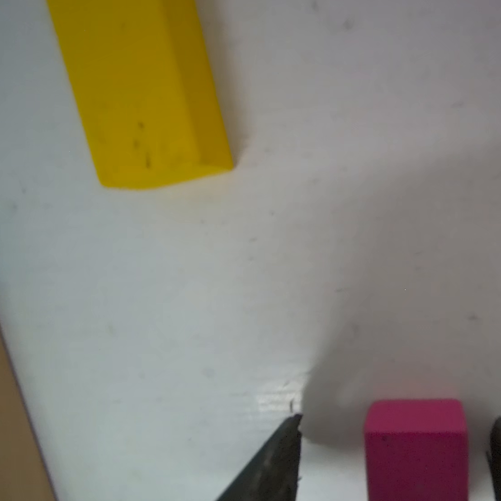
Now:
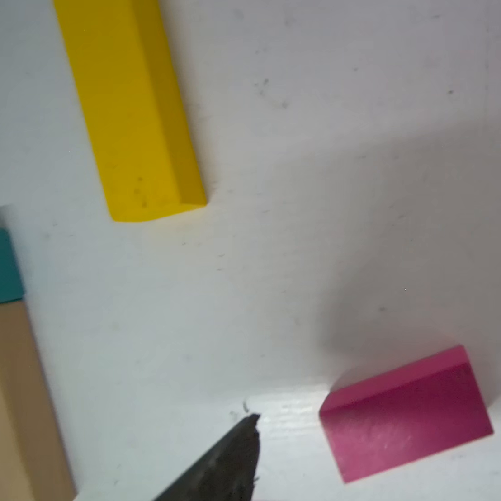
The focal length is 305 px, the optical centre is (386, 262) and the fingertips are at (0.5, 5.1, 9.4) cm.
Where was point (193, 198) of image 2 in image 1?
[217, 158]
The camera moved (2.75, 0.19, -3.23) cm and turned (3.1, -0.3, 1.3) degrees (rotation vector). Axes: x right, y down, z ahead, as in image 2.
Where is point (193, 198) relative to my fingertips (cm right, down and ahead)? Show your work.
Match in image 1: (217, 158)
Lens distortion: small
Corrected for the turn = (217, 158) rotated by (-3.1, 0.3, -1.3) degrees = (220, 180)
Parallax in x = 220 − 193 = 27 px
Pixels from centre = 220 − 386 = -166 px
Depth = (focal length × move right − pixels from centre × move ahead) / parallax = (305 × 2.75 − (-166) × (-3.23)) / 27 = (838.75 − 536.18) / 27 = 302.57 / 27 = 11.2 cm
Right of the camera ≈ -7.1 cm
Down from the camera ≈ -2.2 cm
Offset = (right, down, depth) − fingertips = (-7.1, -2.2, 11.2) − (0.5, 5.1, 9.4) = (-7.6, -7.3, 1.8) cm
Between the fingers? no
